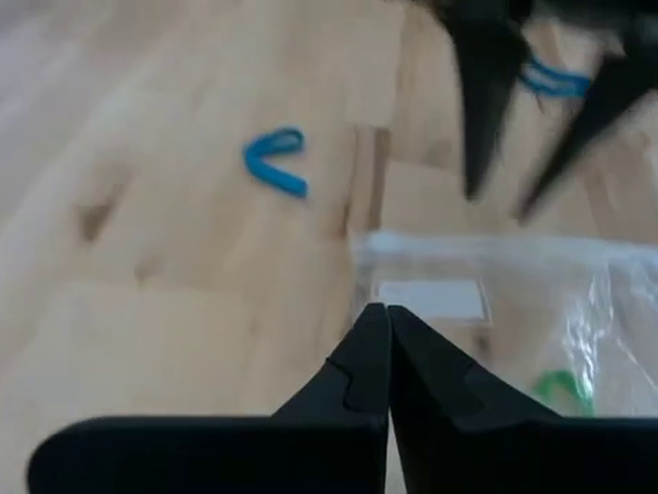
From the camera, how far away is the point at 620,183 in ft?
0.875

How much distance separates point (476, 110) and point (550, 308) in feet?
0.324

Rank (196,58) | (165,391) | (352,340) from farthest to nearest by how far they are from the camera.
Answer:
1. (196,58)
2. (165,391)
3. (352,340)

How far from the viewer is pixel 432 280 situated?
210 mm

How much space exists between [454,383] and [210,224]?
177 millimetres

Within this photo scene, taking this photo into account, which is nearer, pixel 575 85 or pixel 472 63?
pixel 472 63

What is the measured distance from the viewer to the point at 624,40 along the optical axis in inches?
5.83

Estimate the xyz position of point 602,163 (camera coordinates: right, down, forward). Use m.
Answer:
(0.176, -0.053, 0.277)

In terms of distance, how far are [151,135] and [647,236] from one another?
0.289 metres

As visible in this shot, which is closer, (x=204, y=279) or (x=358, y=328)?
(x=358, y=328)

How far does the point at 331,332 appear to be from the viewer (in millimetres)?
189

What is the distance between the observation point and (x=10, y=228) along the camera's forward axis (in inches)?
8.33

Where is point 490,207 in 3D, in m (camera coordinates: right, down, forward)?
(0.090, -0.022, 0.245)

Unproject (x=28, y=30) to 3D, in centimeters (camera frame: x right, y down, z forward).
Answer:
(-21.5, -15.5, 32.5)

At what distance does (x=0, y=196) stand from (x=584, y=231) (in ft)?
0.997

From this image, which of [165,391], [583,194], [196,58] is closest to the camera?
[165,391]

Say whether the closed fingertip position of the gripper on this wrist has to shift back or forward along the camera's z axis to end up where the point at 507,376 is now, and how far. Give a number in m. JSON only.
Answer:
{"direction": "forward", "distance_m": 0.073}

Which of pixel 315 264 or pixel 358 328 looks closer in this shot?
pixel 358 328

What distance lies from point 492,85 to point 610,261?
0.120 metres

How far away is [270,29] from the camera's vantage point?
1.159 ft

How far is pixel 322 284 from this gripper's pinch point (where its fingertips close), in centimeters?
9.7

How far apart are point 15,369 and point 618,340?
9.90 inches

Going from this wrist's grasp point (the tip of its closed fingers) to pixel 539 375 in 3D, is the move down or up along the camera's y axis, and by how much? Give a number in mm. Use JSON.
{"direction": "down", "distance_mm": 34}

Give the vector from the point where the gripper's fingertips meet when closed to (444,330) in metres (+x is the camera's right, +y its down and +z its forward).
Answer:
(0.037, 0.016, 0.085)

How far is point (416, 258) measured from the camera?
0.716 ft

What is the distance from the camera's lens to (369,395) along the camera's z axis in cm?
6.3

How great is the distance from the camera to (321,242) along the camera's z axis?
0.220m
